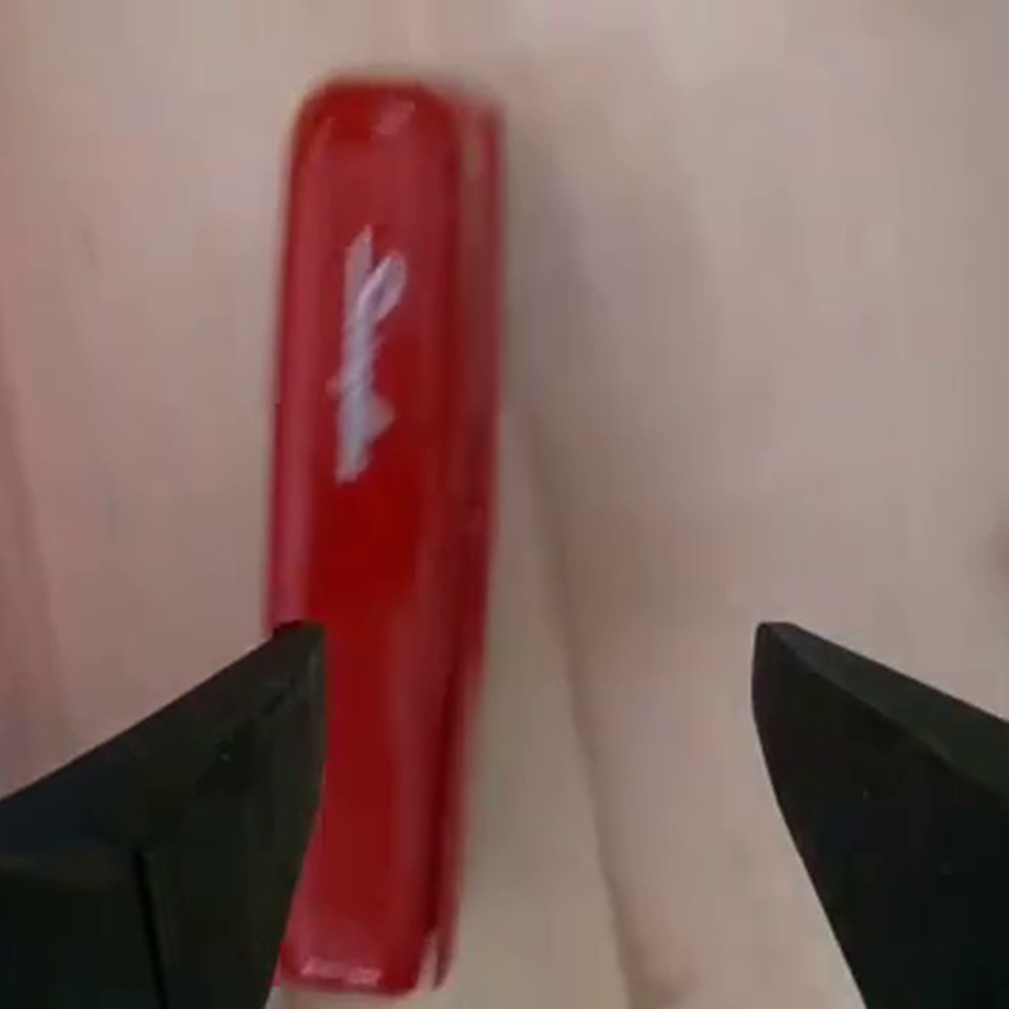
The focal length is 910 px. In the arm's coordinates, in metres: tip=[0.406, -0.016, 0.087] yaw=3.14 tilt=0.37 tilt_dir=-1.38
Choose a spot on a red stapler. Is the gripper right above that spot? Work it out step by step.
Red stapler: at (376, 505)
Spot straight below the gripper: (546, 605)
Error right in the image: about -0.027 m
Error up in the image: about 0.021 m
Image right, in the arm's axes = (cos(yaw), sin(yaw)) = (cos(3.14), sin(3.14)) = (-1.000, 0.002)
Image up, in the arm's axes = (-sin(yaw), cos(yaw)) = (-0.002, -1.000)
Move = error right * image right + error up * image up = -0.027 * (-1.000, 0.002) + 0.021 * (-0.002, -1.000) = (0.027, -0.021) m
Target = tip + move = (0.406, -0.016) + (0.027, -0.021) = (0.433, -0.037) m
Distance to move = sqrt(0.027^2 + (-0.021)^2) = 0.034 m
Lined up (within 0.02 m)? 0.034 >= 0.02, so no
